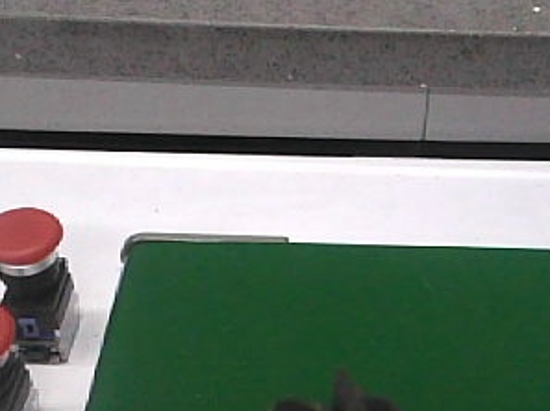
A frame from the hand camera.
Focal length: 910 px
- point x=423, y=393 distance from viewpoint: 36.5 cm
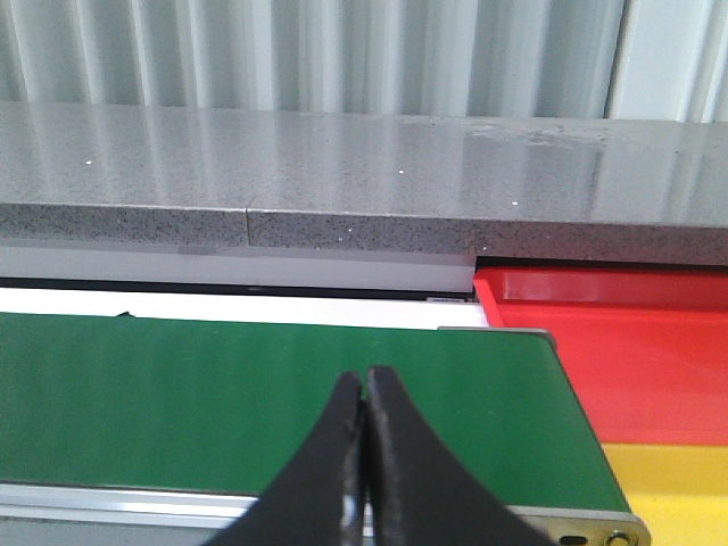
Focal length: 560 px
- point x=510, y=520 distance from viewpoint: 6.4 cm
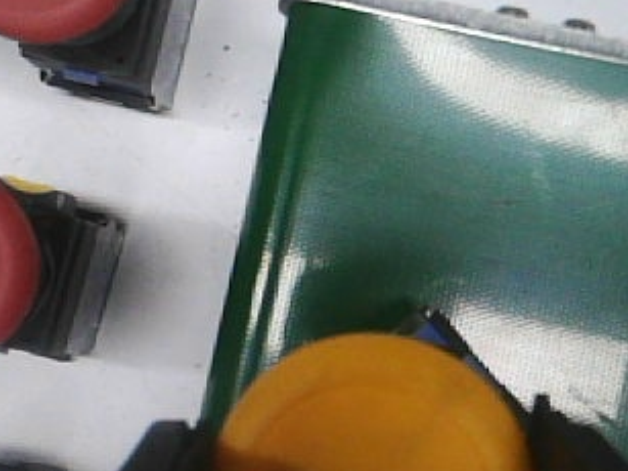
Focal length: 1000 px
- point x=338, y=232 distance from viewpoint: 19.2 cm
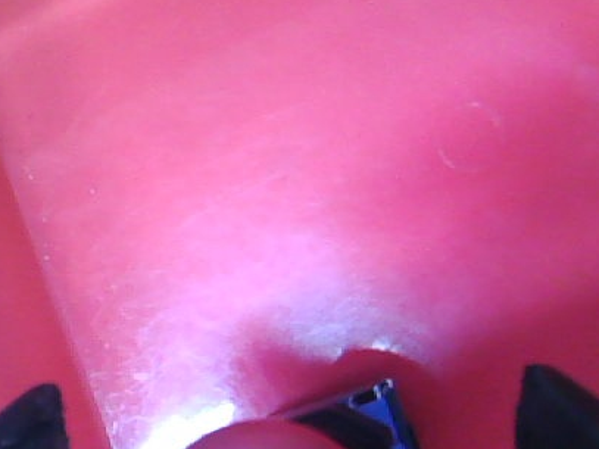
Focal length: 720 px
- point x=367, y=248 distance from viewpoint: 17.6 cm
